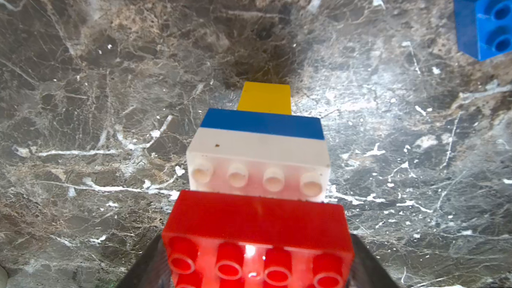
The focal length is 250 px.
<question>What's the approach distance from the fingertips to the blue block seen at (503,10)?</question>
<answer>I'd say 6.6 cm.</answer>
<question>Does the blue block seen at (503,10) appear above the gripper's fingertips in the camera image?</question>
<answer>Yes.</answer>
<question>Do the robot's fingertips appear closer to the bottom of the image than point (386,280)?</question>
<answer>No.</answer>
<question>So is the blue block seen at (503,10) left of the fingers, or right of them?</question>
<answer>Right.</answer>
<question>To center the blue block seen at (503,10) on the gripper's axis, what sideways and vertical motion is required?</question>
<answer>Shift 12.1 cm right and 7.4 cm up.</answer>
